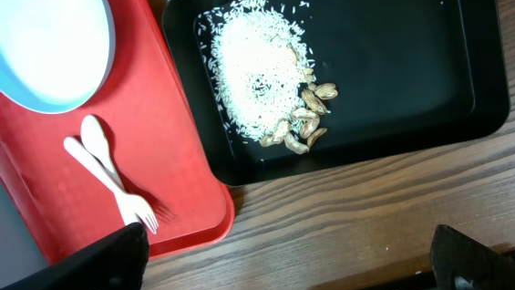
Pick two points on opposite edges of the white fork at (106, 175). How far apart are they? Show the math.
True size: about 15.4 cm
Opposite edges: (66, 137), (158, 224)
Size in the image = sqrt((158 - 66)^2 + (224 - 137)^2) = 127 px
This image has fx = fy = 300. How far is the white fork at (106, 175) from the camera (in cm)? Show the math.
Depth = focal length * true size / size in the image = 300 * 15.4 / 127 = 36.4 cm
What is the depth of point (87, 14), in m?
0.317
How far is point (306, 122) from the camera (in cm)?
30.1
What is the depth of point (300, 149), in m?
0.305
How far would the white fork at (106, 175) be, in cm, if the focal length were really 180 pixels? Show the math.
Depth = focal length * true size / size in the image = 180 * 15.4 / 127 = 21.8 cm
